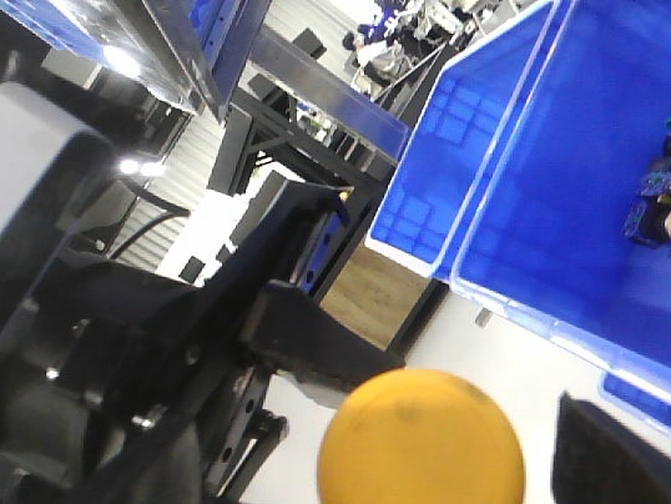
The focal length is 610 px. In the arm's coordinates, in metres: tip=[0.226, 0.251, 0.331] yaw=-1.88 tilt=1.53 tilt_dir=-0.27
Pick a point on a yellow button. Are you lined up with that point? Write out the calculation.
Yellow button: pixel (422, 477)
Where the gripper would land, going straight down: (379, 453)
Offset right in the picture ≈ 0.005 m
Offset up in the picture ≈ -0.007 m
Picture right, in the arm's axes = (cos(yaw), sin(yaw)) = (cos(-1.88), sin(-1.88)) = (-0.304, -0.953)
Picture up, in the arm's axes = (-sin(yaw), cos(yaw)) = (0.953, -0.304)
Move = offset right · picture right + offset up · picture up = 0.005 · (-0.304, -0.953) + (-0.007) · (0.953, -0.304) = (-0.008, -0.003) m
New position = tip + move = (0.226, 0.251) + (-0.008, -0.003) = (0.218, 0.248) m
Distance to move = √((-0.008)² + (-0.003)²) = 0.009 m
Lined up (within 0.02 m)? 0.009 < 0.02, so yes
